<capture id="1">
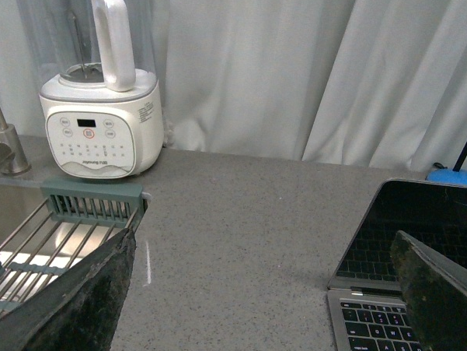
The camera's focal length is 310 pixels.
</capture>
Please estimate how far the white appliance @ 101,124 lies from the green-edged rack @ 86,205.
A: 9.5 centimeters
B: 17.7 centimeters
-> B
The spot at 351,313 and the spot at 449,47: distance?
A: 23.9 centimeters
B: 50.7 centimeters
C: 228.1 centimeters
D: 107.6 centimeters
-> B
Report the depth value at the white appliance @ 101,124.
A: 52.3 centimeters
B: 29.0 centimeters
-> A
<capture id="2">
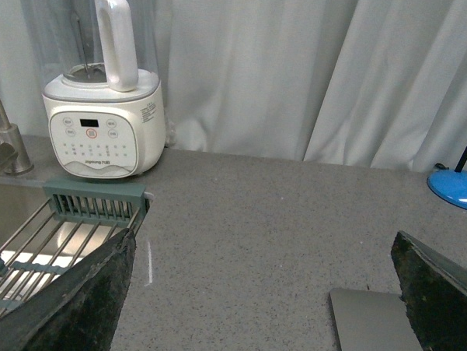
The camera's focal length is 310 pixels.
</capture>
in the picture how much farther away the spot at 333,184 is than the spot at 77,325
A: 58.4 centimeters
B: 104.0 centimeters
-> A
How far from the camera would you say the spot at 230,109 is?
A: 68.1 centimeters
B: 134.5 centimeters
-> A
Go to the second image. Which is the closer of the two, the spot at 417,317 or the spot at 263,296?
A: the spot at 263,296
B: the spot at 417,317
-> B
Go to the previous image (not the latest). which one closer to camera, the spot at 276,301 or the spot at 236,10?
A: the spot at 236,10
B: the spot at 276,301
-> B
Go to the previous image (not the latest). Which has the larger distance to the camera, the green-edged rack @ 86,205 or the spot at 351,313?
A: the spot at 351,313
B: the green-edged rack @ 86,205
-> B
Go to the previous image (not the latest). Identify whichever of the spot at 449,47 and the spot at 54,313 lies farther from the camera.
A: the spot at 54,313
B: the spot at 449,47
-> B
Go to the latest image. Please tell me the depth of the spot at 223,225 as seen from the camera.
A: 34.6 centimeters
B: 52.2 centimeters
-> B
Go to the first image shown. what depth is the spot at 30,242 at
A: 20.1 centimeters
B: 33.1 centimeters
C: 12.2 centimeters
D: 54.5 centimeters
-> D
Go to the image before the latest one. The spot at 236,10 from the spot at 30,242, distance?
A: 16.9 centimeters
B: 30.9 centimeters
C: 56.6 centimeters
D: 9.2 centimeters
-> C
